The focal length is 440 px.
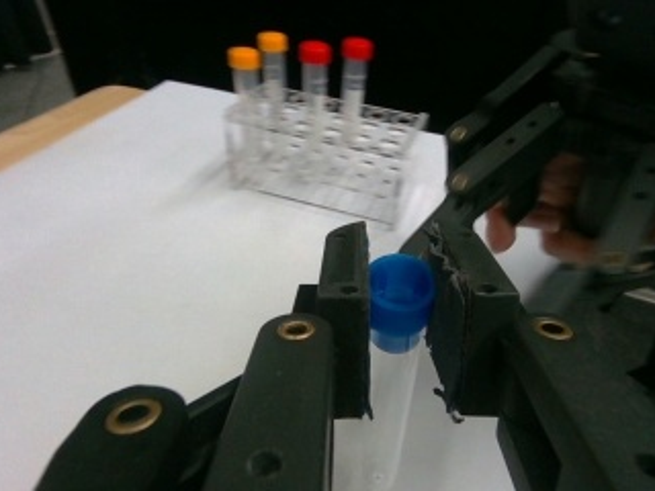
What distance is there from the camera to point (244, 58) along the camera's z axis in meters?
0.339

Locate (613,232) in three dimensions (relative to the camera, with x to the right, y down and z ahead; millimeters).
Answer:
(84, -4, 125)

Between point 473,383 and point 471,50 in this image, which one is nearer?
point 473,383

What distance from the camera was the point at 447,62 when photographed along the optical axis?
0.859 m

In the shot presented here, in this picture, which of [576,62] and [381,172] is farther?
[381,172]

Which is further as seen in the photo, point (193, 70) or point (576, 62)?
point (193, 70)

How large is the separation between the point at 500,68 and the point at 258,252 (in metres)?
0.689

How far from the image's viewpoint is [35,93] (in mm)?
1984

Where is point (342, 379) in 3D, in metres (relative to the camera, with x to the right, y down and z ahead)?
(0.003, 0.024, 0.078)

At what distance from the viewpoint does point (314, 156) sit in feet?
1.296

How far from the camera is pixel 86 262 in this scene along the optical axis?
33.1 centimetres

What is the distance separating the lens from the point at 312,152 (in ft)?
1.286

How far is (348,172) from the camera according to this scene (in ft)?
1.299

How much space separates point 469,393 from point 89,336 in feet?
0.880

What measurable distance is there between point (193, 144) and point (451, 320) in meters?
0.440

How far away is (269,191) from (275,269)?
0.329ft

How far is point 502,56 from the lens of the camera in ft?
2.621
